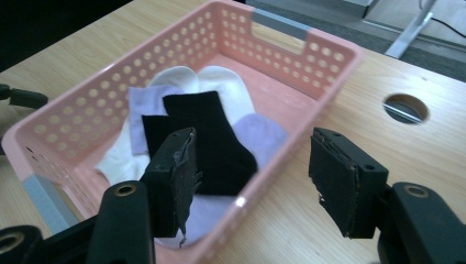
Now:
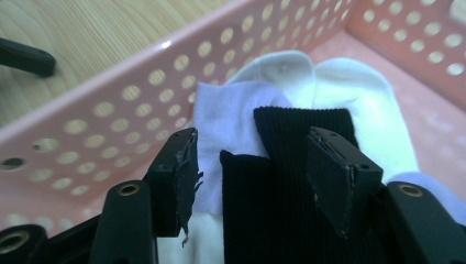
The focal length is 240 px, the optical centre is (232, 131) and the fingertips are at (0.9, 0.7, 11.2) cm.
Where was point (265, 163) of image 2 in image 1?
[166, 118]
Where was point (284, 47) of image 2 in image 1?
[175, 65]
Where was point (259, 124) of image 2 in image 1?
[165, 103]
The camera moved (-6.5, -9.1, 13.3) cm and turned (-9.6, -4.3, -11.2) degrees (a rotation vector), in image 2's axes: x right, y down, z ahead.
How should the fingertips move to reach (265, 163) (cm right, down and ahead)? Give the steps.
Same point in image 1: (166, 118)
Lens distortion: small
With the camera's turn undone = (166, 118) rotated by (9.6, 4.3, 11.2) degrees = (191, 67)
Parallax in y = 67 - 163 = -96 px
Pixels from centre = 67 - 131 = -64 px
Depth = (focal length * move down - pixels from centre * move ahead) / parallax = (240 * (-9.1) - (-64) * 13.3) / (-96) = (-2184 - (-851.2)) / (-96) = -1332.8 / (-96) = 13.9 cm
Right of the camera = (x - centre x) * depth / focal length = (265 - 232) * 13.9 / 240 = 1.9 cm
Down from the camera = (y - centre y) * depth / focal length = (163 - 131) * 13.9 / 240 = 1.9 cm
Offset = (right, down, depth) - fingertips = (1.9, 1.9, 13.9) - (0.9, 0.7, 11.2) = (1.0, 1.2, 2.7) cm
Between the fingers? no
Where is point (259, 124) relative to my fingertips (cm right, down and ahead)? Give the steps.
Same point in image 1: (165, 103)
Lens distortion: small
With the camera's turn undone = (165, 103) rotated by (9.6, 4.3, 11.2) degrees = (193, 51)
Parallax in y = 51 - 124 = -73 px
Pixels from centre = 51 - 131 = -80 px
Depth = (focal length * move down - pixels from centre * move ahead) / parallax = (240 * (-9.1) - (-80) * 13.3) / (-73) = (-2184 - (-1064)) / (-73) = -1120 / (-73) = 15.3 cm
Right of the camera = (x - centre x) * depth / focal length = (259 - 232) * 15.3 / 240 = 1.7 cm
Down from the camera = (y - centre y) * depth / focal length = (124 - 131) * 15.3 / 240 = -0.4 cm
Offset = (right, down, depth) - fingertips = (1.7, -0.4, 15.3) - (0.9, 0.7, 11.2) = (0.8, -1.1, 4.1) cm
Between the fingers? no
